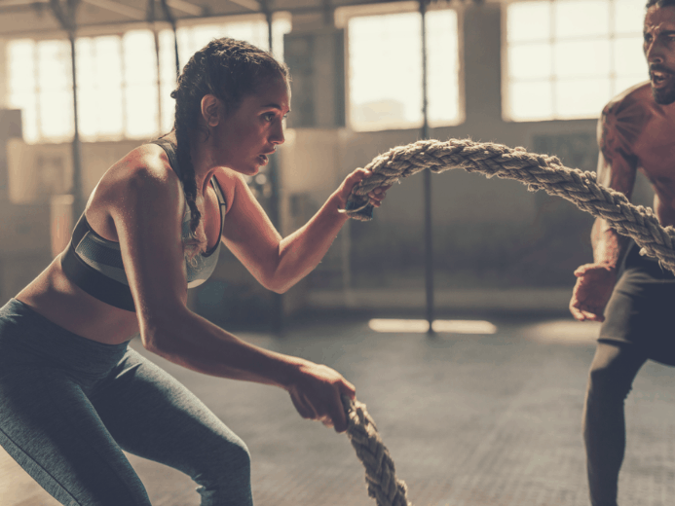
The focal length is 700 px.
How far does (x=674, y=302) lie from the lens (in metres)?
1.71

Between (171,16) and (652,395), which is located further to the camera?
(171,16)

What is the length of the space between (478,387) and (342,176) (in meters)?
3.31

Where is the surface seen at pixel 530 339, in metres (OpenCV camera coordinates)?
(1.46, 0.65, 5.30)

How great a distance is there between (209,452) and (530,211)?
5801mm

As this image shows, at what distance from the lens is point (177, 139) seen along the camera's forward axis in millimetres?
1078

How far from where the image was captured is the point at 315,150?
21.8 feet

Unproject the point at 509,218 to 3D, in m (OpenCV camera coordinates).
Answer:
(1.63, -0.33, 6.61)

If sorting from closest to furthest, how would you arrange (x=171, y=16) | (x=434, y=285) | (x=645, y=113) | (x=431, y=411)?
(x=645, y=113) < (x=431, y=411) < (x=171, y=16) < (x=434, y=285)

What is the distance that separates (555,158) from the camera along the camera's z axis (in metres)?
0.87

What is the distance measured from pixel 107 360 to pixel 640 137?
1377 millimetres

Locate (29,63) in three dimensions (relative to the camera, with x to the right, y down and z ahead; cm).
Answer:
(-348, -214, 784)

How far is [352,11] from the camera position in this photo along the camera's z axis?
6.85 metres

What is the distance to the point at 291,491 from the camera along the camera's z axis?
2468mm

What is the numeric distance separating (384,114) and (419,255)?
1478mm

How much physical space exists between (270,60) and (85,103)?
23.7ft

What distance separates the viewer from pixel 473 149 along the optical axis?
2.81 feet

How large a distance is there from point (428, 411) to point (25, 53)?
666 cm

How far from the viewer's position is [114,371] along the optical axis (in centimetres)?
120

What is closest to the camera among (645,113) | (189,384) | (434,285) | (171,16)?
(645,113)

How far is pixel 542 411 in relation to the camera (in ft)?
11.1

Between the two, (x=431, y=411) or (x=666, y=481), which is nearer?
(x=666, y=481)
